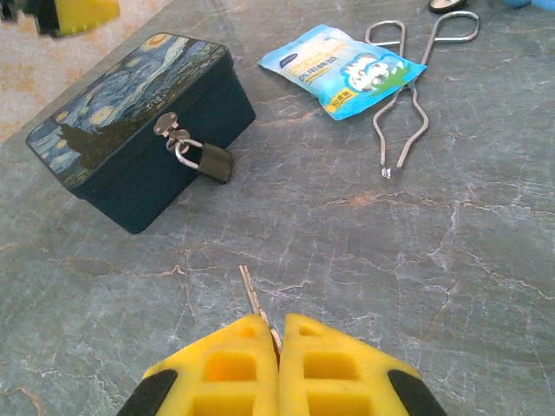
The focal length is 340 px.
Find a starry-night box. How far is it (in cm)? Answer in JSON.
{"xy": [131, 130], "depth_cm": 25.9}
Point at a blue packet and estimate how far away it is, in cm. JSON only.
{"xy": [334, 70], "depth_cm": 31.8}
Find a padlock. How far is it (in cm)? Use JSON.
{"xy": [210, 159], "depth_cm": 28.8}
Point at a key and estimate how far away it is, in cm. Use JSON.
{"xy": [253, 299], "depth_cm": 22.8}
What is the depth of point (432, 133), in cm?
26.0
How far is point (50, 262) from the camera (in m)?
0.319
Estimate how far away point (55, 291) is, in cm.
29.4
